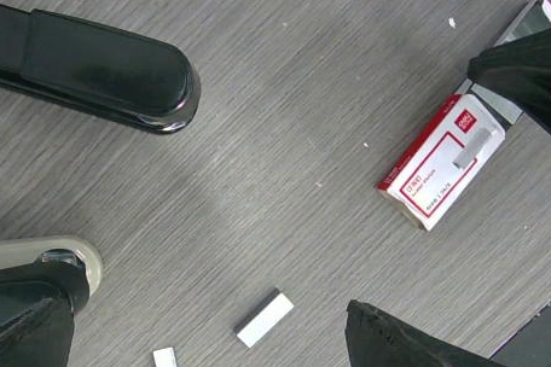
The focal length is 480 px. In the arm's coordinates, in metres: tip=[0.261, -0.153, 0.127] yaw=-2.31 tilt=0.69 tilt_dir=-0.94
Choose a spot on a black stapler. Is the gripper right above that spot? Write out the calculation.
Black stapler: pixel (108, 73)
Going straight down, the gripper lands at: (173, 243)
Offset right in the image ≈ -0.030 m
Offset up in the image ≈ 0.076 m
Image right, in the arm's axes = (cos(yaw), sin(yaw)) = (cos(-2.31), sin(-2.31)) = (-0.674, -0.739)
Image up, in the arm's axes = (-sin(yaw), cos(yaw)) = (0.739, -0.674)
Move = offset right × image right + offset up × image up = -0.030 × (-0.674, -0.739) + 0.076 × (0.739, -0.674) = (0.076, -0.029) m
New position = tip + move = (0.261, -0.153) + (0.076, -0.029) = (0.337, -0.182) m
Length of the move = √(0.076² + (-0.029)²) = 0.081 m
Lined up (within 0.02 m)? 0.081 ≥ 0.02, so no
